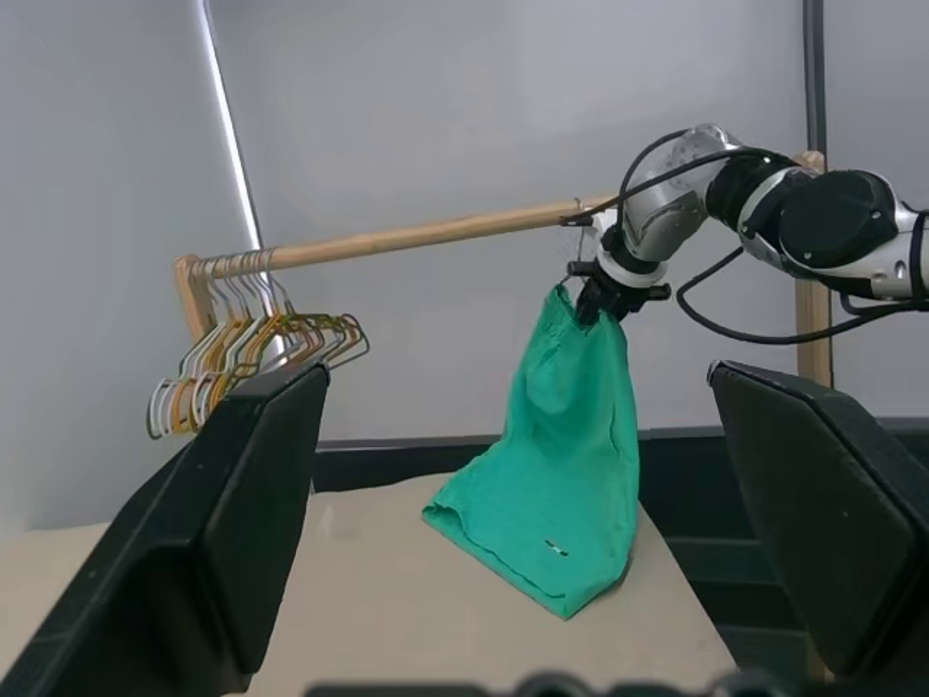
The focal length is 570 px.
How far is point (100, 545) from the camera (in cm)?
6.1
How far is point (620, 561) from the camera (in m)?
0.47
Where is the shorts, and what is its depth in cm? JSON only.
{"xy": [559, 450], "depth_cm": 65.4}
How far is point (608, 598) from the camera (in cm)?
44.7
